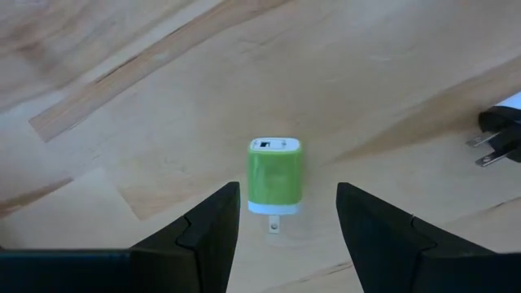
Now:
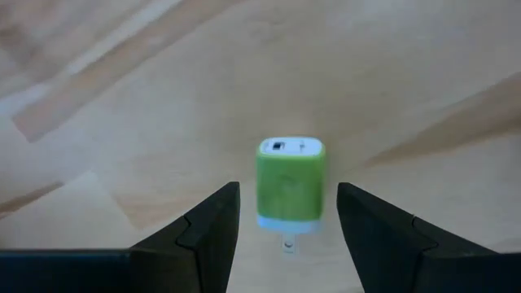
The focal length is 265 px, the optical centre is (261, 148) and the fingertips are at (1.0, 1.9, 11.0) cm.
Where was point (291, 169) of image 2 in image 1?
[275, 162]
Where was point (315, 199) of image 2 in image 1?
[296, 187]
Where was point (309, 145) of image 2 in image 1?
[289, 143]
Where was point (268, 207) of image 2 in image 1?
[256, 194]
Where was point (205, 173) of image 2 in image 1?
[202, 167]
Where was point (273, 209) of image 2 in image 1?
[261, 195]
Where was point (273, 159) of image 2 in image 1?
[260, 155]
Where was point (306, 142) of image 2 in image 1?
[287, 141]
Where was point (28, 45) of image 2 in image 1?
[48, 58]
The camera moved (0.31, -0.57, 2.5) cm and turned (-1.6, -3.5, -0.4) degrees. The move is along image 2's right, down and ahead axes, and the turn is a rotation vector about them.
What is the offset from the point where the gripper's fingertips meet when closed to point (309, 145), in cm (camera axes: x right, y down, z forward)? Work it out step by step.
Match in image 1: (289, 143)
Lens distortion: small
With the camera's turn undone = (289, 143) rotated by (1.6, 3.5, 0.4) degrees = (306, 136)
Parallax in y = 136 − 145 = -9 px, too small to triangulate
Depth by eye ≈ 11.3 cm
Right of the camera = (x − centre x) × depth / focal length = (309 − 261) × 11.3 / 265 = 2.0 cm
Down from the camera = (y − centre y) × depth / focal length = (145 − 148) × 11.3 / 265 = -0.1 cm
Offset = (right, down, depth) − fingertips = (2.0, -0.1, 11.3) − (1.0, 1.9, 11.0) = (1.0, -2.0, 0.3) cm
Between the fingers? no
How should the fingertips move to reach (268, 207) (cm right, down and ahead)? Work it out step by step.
Match in image 1: (256, 194)
Lens distortion: small
With the camera's turn undone = (256, 194) rotated by (1.6, 3.5, 0.4) degrees = (272, 186)
Parallax in y = 186 − 207 = -21 px
Pixels from centre = 186 − 148 = 38 px
Depth = (focal length × move down − pixels from centre × move ahead) / parallax = (265 × (-0.57) − 38 × 2.5) / (-21) = (-151.05 − 95) / (-21) = -246.05 / (-21) = 11.7 cm
Right of the camera = (x − centre x) × depth / focal length = (268 − 261) × 11.7 / 265 = 0.3 cm
Down from the camera = (y − centre y) × depth / focal length = (207 − 148) × 11.7 / 265 = 2.6 cm
Offset = (right, down, depth) − fingertips = (0.3, 2.6, 11.7) − (1.0, 1.9, 11.0) = (-0.7, 0.7, 0.7) cm
Between the fingers? yes
